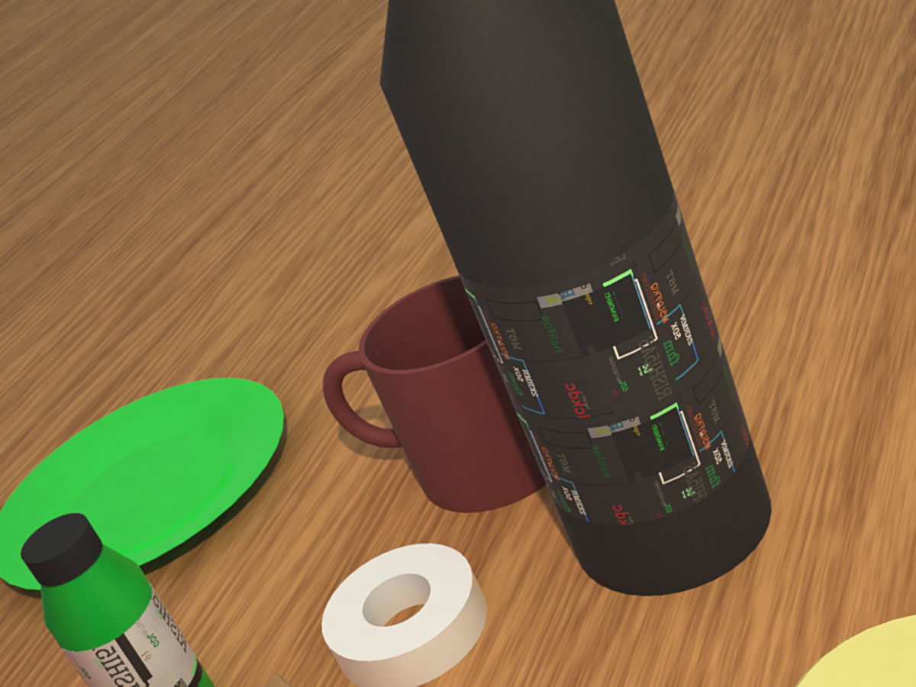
Need depth of the plate seen at (149, 471) from the camera.
(1) 78.2cm
(2) 201.5cm
(3) 125.5cm
Answer: (1) 78.2cm
What's the distance to point (54, 608) from the camera position?
(1) 82.7cm
(2) 54.6cm
(3) 125.1cm
(4) 36.1cm
Answer: (2) 54.6cm
Tell me the distance from the viewpoint to the mug seen at (440, 401).
(1) 15.3cm
(2) 7.7cm
(3) 30.5cm
(4) 60.8cm
Answer: (4) 60.8cm
Which one is less deep in the scene, point (522, 482) or the bottle seen at (107, 611)?
(1) the bottle seen at (107, 611)
(2) point (522, 482)
Answer: (1) the bottle seen at (107, 611)
Does the camera see point (588, 408) from a shorter distance than point (547, 502)?
(1) Yes
(2) No
Answer: (1) Yes
